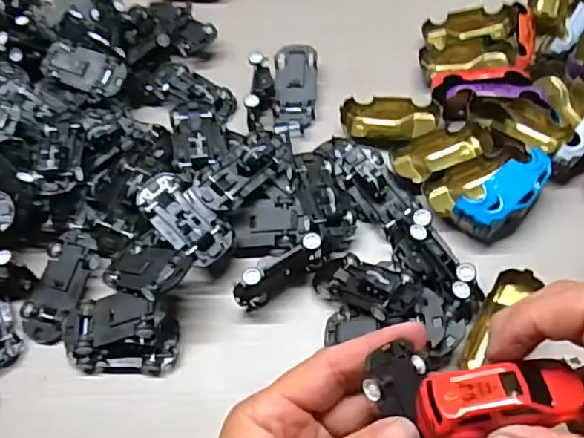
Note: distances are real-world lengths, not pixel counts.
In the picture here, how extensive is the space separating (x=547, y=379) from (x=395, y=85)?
25.8cm

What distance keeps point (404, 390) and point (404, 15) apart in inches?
12.91

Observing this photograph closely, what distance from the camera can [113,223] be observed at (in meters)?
0.356

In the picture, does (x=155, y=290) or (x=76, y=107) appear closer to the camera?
(x=155, y=290)

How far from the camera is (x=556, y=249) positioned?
1.089 ft

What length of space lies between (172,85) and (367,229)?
177mm

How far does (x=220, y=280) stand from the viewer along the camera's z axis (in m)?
0.348

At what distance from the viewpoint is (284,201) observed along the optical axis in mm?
347

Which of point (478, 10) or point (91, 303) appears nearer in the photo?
point (91, 303)

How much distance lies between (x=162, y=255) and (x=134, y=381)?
0.235 ft

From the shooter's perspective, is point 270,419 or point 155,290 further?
point 155,290

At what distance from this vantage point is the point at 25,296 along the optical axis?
346 millimetres

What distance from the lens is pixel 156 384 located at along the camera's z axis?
32.1 cm

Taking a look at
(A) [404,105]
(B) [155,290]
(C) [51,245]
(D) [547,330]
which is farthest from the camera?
(A) [404,105]

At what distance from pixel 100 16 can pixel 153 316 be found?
256mm

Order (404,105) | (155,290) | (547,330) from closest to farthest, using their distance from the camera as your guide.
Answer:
(547,330) → (155,290) → (404,105)

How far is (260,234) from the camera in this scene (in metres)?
0.347

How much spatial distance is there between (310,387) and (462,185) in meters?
0.176

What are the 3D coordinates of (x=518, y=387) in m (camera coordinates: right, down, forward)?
(0.084, 0.063, 0.212)

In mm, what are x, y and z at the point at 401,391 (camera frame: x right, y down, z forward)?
(45, 70, 231)

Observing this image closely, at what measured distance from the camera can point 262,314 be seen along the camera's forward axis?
33.3 centimetres

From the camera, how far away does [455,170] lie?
0.354 metres

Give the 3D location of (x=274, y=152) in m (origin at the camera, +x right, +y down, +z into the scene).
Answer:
(-0.011, -0.041, 0.356)
